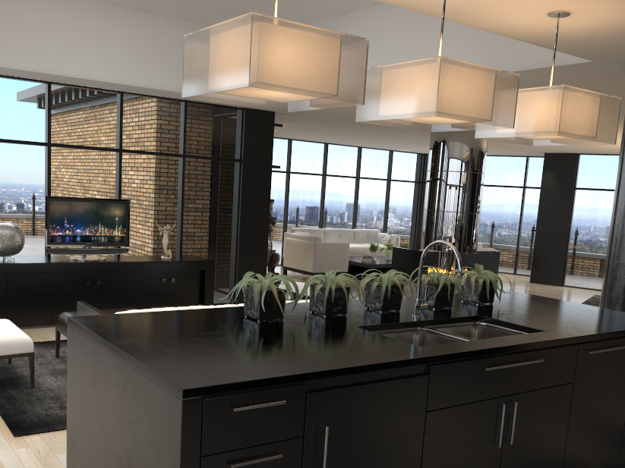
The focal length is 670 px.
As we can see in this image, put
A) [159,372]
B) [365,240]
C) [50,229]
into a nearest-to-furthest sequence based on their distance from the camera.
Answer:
[159,372] → [50,229] → [365,240]

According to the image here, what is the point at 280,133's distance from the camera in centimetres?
1320

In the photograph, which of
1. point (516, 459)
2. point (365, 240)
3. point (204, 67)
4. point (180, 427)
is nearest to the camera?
point (180, 427)

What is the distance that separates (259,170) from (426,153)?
27.3 feet

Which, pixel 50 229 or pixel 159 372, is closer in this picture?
pixel 159 372

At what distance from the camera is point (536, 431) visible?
313 cm

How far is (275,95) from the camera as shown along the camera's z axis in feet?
9.32

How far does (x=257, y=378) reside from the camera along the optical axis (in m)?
2.18

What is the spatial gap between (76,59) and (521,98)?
527cm

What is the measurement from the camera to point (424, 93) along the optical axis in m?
3.06

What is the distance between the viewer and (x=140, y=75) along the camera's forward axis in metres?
7.78

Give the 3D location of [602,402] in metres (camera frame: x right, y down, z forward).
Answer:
(1.50, 0.87, 3.45)

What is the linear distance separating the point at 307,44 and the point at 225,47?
310mm

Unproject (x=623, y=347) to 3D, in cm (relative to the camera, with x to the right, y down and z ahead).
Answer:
(160, 59, 346)

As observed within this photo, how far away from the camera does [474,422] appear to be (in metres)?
2.85

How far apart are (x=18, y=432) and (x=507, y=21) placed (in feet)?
13.0

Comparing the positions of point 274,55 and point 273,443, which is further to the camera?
point 274,55

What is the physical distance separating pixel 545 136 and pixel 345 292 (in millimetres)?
1557

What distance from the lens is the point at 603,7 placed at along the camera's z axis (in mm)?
3721

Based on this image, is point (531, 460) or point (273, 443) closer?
point (273, 443)

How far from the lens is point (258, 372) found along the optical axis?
7.35 ft

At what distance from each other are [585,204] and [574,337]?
38.1 ft

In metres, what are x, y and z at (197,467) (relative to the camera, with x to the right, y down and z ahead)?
(-0.36, 0.74, 2.05)
